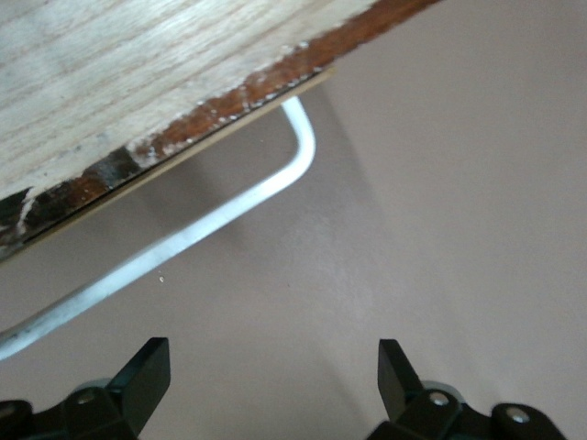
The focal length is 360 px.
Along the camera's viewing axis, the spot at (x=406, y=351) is 35.4 centimeters out.
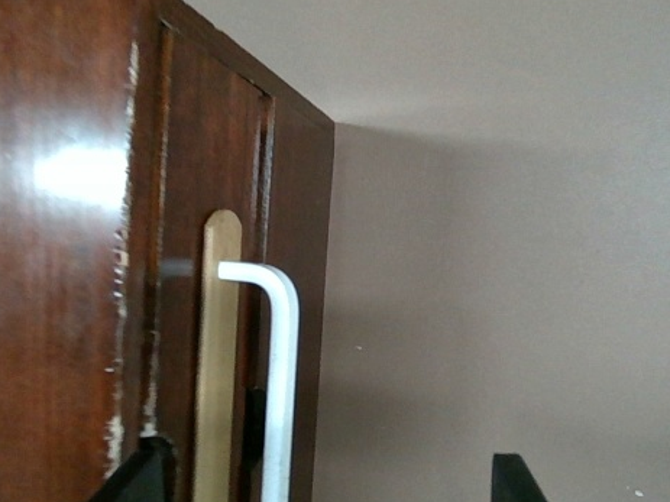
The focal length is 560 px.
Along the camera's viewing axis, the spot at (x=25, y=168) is 18.5 centimeters out.
